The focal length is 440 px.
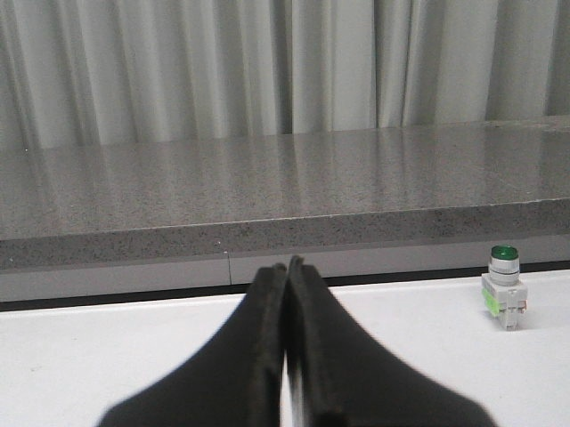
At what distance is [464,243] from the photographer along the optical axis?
539 millimetres

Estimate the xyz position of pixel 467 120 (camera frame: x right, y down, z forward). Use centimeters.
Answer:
(48.8, -19.7, 118.2)

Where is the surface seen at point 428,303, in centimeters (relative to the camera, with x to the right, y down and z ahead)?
(16.2, 12.5, 49.7)

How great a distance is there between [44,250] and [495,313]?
0.503 meters

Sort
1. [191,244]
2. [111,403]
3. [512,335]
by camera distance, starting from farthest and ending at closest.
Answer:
1. [191,244]
2. [512,335]
3. [111,403]

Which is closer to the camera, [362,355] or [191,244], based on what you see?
[362,355]

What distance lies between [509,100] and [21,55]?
126.8 centimetres

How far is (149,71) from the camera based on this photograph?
3.576ft

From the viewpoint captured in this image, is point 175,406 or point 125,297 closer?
point 175,406

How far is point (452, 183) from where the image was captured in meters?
0.603

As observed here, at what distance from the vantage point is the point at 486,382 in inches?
14.75

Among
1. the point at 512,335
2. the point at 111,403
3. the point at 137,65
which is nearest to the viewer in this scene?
the point at 111,403

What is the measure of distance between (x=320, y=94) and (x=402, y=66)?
0.703 feet

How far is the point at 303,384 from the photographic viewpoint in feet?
0.258

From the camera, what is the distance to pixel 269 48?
3.529 ft

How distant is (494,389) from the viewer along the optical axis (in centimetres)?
36.6

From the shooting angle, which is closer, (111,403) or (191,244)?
(111,403)

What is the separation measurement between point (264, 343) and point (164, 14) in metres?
1.120

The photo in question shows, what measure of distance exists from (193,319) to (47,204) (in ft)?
1.029

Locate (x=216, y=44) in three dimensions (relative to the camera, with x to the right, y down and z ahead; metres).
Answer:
(-0.167, -0.364, 1.066)

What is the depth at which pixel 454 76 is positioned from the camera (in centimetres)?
115.7

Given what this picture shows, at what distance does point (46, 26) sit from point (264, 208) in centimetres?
86.3

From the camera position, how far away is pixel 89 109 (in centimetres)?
113.3
